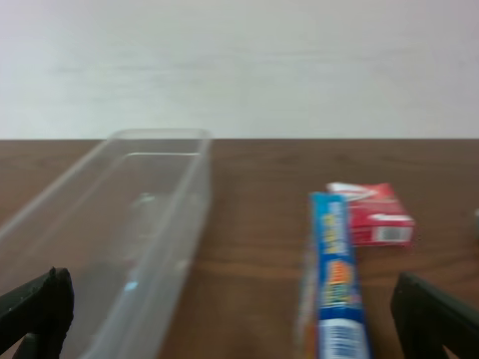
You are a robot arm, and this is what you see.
Assuming the axes x right, y down, z forward, what is the location of the blue printed package in inches relative to the camera?
=> (1.8, 2.7, 6.0)
